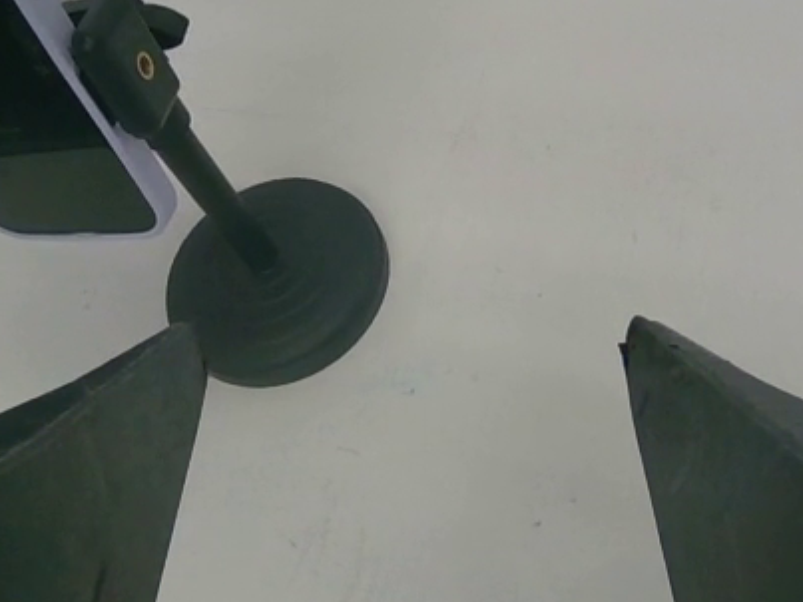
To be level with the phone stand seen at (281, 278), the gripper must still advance 143 mm.
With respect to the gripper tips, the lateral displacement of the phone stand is 66 mm left.
